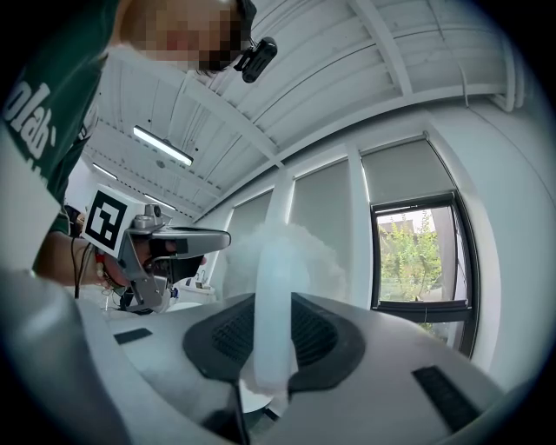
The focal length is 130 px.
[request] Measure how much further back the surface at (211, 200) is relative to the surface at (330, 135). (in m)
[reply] The additional distance from the camera to the surface at (211, 200), beyond the surface at (330, 135), is 1.87 meters.
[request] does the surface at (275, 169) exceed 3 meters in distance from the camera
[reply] No.
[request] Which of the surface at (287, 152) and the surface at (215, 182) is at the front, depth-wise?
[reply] Of the surface at (287, 152) and the surface at (215, 182), the lower depth value goes to the surface at (287, 152).
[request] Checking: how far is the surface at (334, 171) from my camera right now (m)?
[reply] Seen from the camera, the surface at (334, 171) lies at a depth of 1.31 meters.
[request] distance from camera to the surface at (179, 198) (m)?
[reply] The estimated depth of the surface at (179, 198) from the camera is 3.28 meters.
